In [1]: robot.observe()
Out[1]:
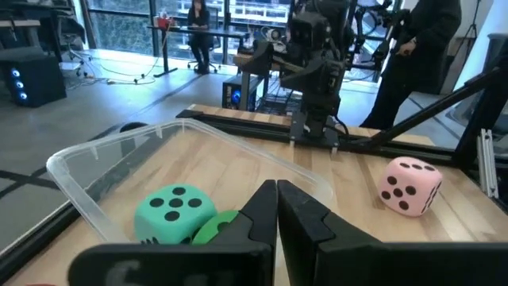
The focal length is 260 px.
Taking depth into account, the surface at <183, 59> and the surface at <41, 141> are 2.97 meters apart.
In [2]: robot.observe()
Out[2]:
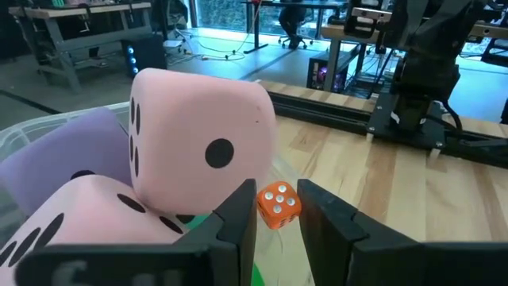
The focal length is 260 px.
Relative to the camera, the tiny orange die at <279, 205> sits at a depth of 0.10 meters.
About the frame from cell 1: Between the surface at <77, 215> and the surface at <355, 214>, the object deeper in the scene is the surface at <355, 214>.
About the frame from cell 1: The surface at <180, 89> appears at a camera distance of 3.80 meters.
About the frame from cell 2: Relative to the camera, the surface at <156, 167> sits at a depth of 0.13 meters.
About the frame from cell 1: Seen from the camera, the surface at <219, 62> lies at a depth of 4.62 meters.
